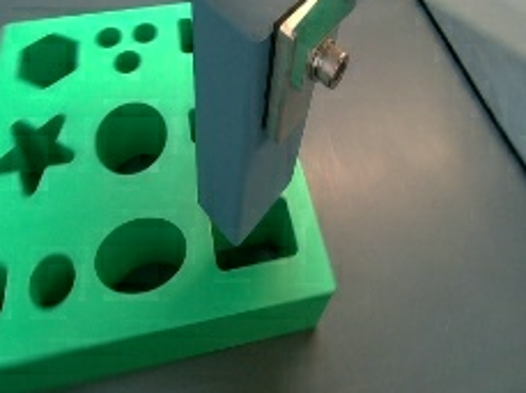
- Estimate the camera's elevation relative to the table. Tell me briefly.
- It's 0.252 m up.
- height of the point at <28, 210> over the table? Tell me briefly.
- Its height is 0.049 m.
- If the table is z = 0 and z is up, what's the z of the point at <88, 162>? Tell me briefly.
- Its height is 0.049 m.
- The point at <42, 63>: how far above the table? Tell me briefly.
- It's 0.030 m up.
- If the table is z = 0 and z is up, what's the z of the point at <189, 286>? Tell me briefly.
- Its height is 0.049 m.
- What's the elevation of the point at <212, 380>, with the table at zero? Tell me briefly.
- Its height is 0.000 m.
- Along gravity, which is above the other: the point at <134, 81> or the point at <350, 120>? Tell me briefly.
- It's the point at <134, 81>.
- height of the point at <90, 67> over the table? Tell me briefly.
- Its height is 0.049 m.
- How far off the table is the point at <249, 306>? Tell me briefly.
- Its height is 0.049 m.
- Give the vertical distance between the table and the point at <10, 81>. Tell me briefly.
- Its height is 0.049 m.
